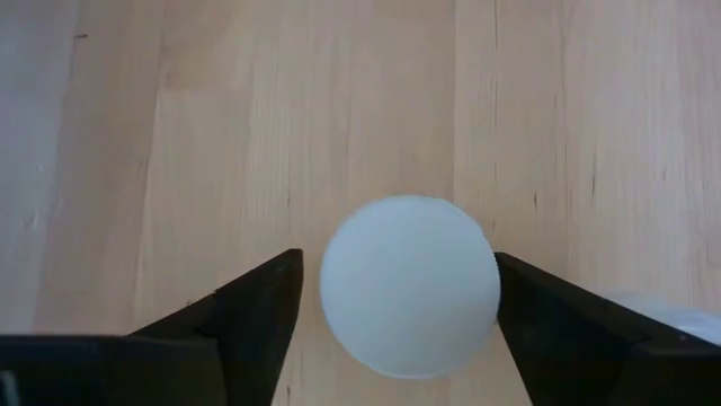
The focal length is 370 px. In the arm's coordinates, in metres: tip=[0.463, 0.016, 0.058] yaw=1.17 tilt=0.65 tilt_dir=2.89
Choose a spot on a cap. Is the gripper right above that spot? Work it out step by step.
Cap: at (410, 285)
Going straight down, the gripper lands at: (397, 270)
Gap right in the image ≈ 0.004 m
Gap up in the image ≈ -0.004 m
Image right, in the arm's axes = (cos(yaw), sin(yaw)) = (cos(1.17), sin(1.17)) = (0.390, 0.921)
Image up, in the arm's axes = (-sin(yaw), cos(yaw)) = (-0.921, 0.390)
Move = gap right * image right + gap up * image up = 0.004 * (0.390, 0.921) + (-0.004) * (-0.921, 0.390) = (0.005, 0.002) m
New position = tip + move = (0.463, 0.016) + (0.005, 0.002) = (0.468, 0.018) m
Length of the move = sqrt(0.005^2 + 0.002^2) = 0.005 m
Lined up (within 0.02 m)? 0.005 < 0.02, so yes
